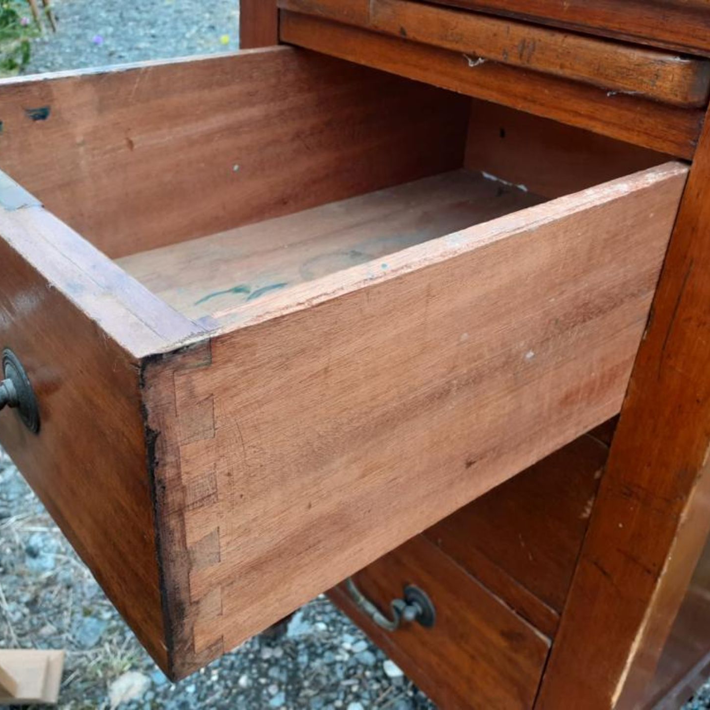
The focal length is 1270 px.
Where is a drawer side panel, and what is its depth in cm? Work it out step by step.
Location: (395, 399)
Opposite edges: (167, 569), (682, 183)
Size in pixels = sqrt((682 - 167)**2 + (569 - 183)**2) = 644 px
Physical size ~ 29.7 cm
Depth = focal length * physical size / size in pixels = 1270 * 29.7 / 644 = 58.6 cm
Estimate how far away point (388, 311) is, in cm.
55.7
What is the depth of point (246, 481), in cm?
54.9
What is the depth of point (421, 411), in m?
0.599
